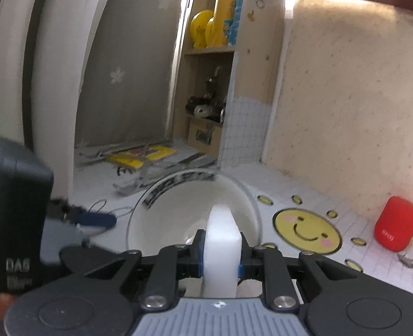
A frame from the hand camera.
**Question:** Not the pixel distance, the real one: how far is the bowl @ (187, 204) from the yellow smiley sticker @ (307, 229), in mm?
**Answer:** 212 mm

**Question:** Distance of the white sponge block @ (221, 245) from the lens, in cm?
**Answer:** 8.7 cm

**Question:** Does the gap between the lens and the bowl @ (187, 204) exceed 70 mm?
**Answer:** yes

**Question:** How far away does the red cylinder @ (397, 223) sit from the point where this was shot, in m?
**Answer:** 0.238 m

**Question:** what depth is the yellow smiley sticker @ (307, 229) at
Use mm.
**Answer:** 293 mm

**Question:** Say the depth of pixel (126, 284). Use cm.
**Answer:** 6.5 cm

